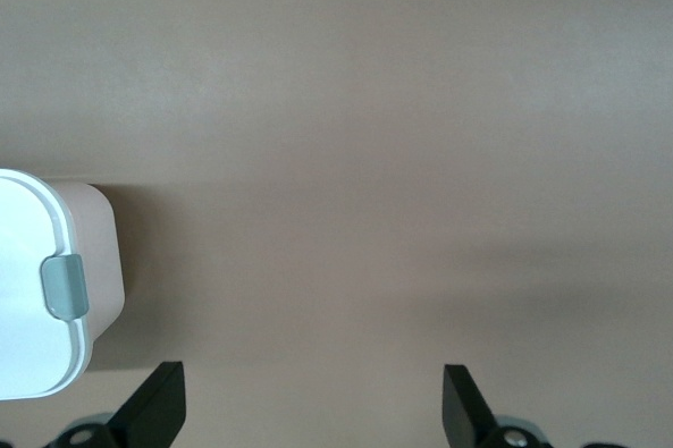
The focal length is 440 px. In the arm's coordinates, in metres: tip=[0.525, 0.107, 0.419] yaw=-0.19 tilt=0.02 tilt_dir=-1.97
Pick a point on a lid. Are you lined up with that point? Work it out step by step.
Lid: pixel (35, 341)
Where the gripper would land: (337, 218)
Offset right in the picture: about -0.306 m
Offset up in the picture: about -0.101 m
Picture right, in the arm's axes = (cos(yaw), sin(yaw)) = (cos(-0.19), sin(-0.19)) = (0.982, -0.189)
Picture up, in the arm's axes = (-sin(yaw), cos(yaw)) = (0.189, 0.982)
Move = offset right * picture right + offset up * picture up = -0.306 * (0.982, -0.189) + (-0.101) * (0.189, 0.982) = (-0.320, -0.041) m
Target = tip + move = (0.525, 0.107) + (-0.320, -0.041) = (0.205, 0.066) m
Distance to move = sqrt((-0.320)^2 + (-0.041)^2) = 0.323 m
Lined up (within 0.02 m)? 0.323 >= 0.02, so no
